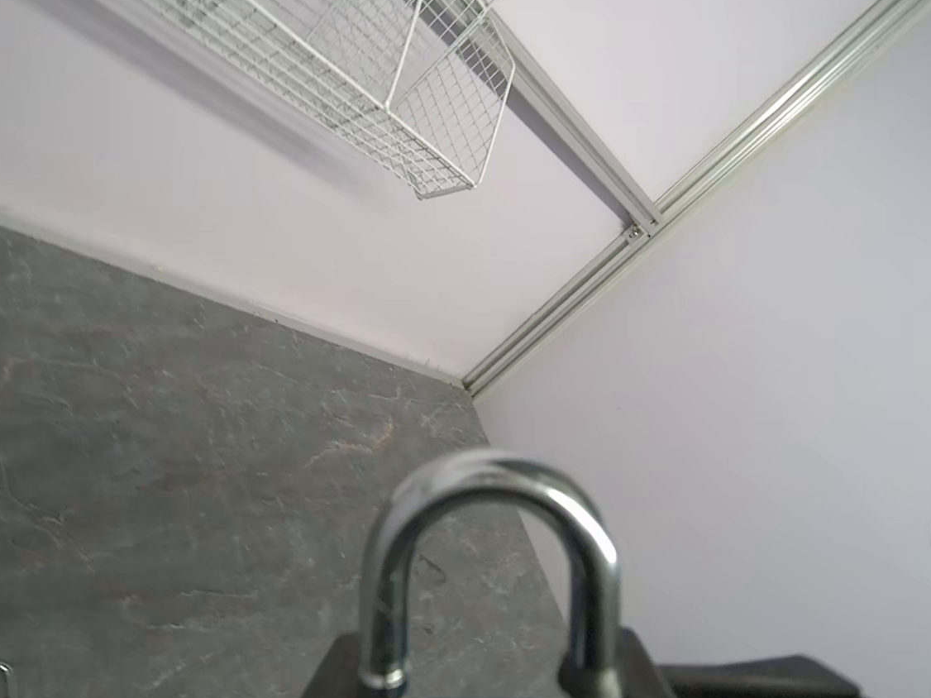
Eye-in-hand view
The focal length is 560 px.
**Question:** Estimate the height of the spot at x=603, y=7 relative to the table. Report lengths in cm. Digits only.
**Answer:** 47.1

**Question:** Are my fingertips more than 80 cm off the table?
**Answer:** No

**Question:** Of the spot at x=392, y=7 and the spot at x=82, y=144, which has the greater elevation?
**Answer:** spot at x=392, y=7

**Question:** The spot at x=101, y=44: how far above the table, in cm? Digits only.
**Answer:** 15.7

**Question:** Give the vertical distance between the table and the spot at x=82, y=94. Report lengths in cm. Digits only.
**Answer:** 11.4

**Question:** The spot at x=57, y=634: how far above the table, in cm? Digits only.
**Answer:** 0.0

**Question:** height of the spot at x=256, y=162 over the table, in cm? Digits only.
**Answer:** 13.7

